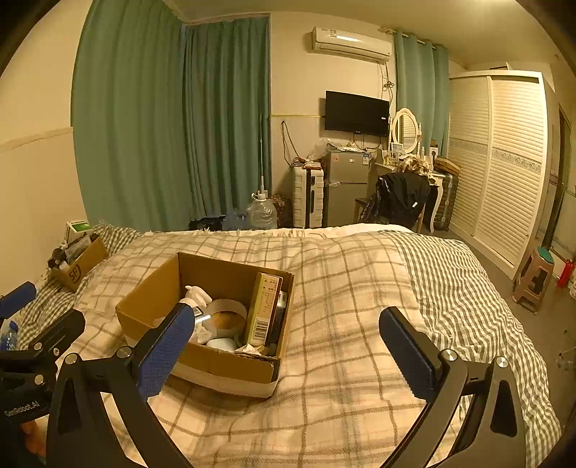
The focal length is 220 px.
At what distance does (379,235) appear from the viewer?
53.0 centimetres

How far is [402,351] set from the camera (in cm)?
7.9

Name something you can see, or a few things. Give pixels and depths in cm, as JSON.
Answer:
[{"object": "box", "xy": [201, 356], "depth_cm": 20.3}, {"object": "upright carton", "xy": [262, 309], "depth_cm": 29.0}, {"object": "tape roll", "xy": [226, 318], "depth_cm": 38.2}]

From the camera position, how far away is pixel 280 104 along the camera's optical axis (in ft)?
6.542

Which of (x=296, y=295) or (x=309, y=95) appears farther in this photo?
(x=309, y=95)

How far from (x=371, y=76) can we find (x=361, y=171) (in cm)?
119.8

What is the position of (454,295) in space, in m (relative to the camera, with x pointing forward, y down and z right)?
(0.398, 0.126, 0.386)

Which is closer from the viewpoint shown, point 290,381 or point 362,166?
point 290,381

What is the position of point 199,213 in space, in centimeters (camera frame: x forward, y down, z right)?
(240.3, -31.8, -101.1)

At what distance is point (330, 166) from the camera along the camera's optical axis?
1.919 m

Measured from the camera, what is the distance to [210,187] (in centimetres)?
233.8

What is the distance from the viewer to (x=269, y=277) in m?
0.297

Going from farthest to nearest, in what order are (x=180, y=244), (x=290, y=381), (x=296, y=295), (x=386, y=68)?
(x=386, y=68) > (x=180, y=244) > (x=296, y=295) > (x=290, y=381)

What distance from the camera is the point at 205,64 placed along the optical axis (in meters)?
1.704

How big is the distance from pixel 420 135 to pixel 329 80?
3.940 feet

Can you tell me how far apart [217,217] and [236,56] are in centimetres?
184.9

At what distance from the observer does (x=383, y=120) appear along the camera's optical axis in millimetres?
2013

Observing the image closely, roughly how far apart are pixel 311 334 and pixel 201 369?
184mm
